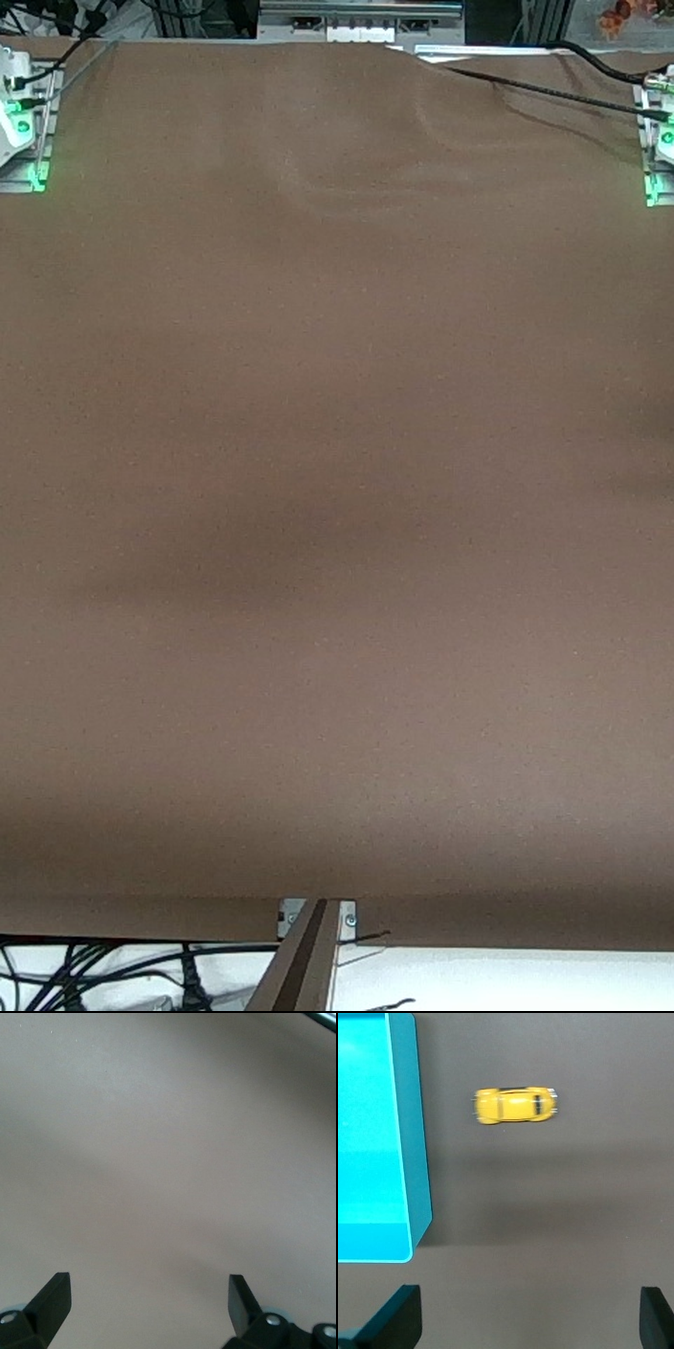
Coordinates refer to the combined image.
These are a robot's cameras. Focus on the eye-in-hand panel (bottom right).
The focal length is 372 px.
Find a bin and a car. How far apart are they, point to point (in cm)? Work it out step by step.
Bin: at (409, 1111), depth ≈ 46.0 cm
Car: at (514, 1105), depth ≈ 47.6 cm
Offset in the image plane ≈ 13.0 cm
Depth offset = 47.6 − 46.0 = 1.6 cm
Total distance = √(offset in the image plane² + depth offset²) = √(13.0² + 1.6²) = 13.1 cm
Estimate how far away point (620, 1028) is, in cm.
49.0
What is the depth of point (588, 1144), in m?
0.53
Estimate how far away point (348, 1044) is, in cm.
49.9
